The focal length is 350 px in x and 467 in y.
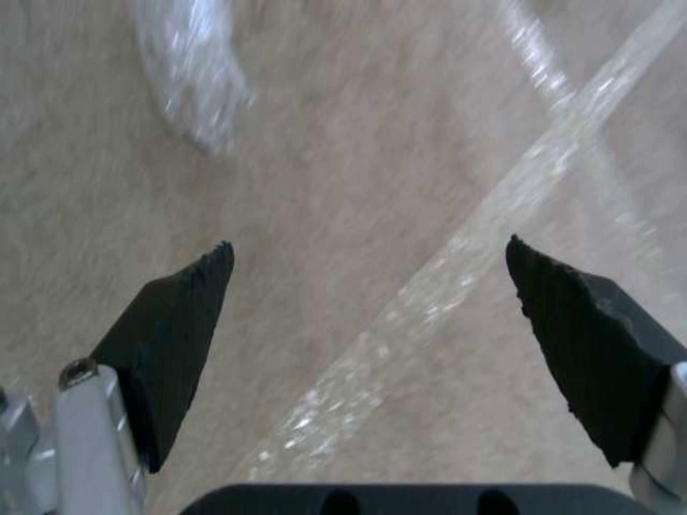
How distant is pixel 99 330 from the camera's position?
0.639ft

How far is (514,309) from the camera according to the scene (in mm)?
291

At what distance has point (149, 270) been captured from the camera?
0.677ft

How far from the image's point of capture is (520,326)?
0.952ft
